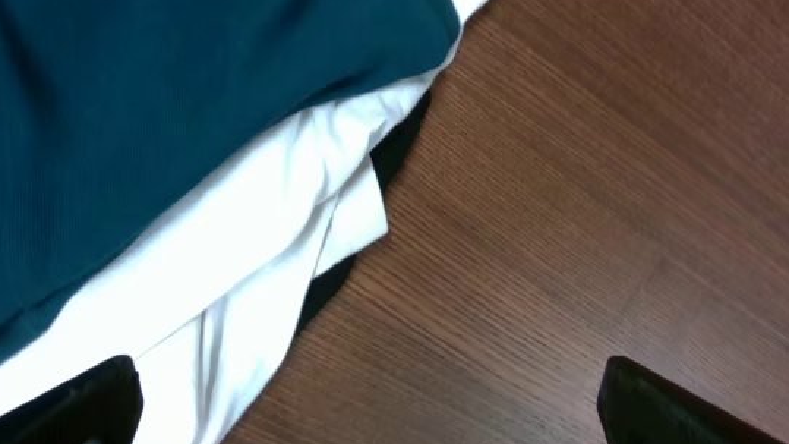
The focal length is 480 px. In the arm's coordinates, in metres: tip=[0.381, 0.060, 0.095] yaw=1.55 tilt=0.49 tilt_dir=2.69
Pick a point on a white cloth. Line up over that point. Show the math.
White cloth: at (280, 213)
Spot straight below the gripper: (316, 290)
Offset right in the picture: about -0.016 m
Offset up in the picture: about 0.032 m
Picture right, in the arm's axes = (cos(yaw), sin(yaw)) = (cos(1.55), sin(1.55)) = (0.021, 1.000)
Picture up, in the arm's axes = (-sin(yaw), cos(yaw)) = (-1.000, 0.021)
Move = offset right * picture right + offset up * picture up = -0.016 * (0.021, 1.000) + 0.032 * (-1.000, 0.021) = (-0.032, -0.015) m
Goal = tip + move = (0.381, 0.060) + (-0.032, -0.015) = (0.349, 0.045) m
Distance to move = sqrt((-0.032)^2 + (-0.015)^2) = 0.035 m
Lined up to begin with (within 0.02 m)? 0.035 >= 0.02, so no
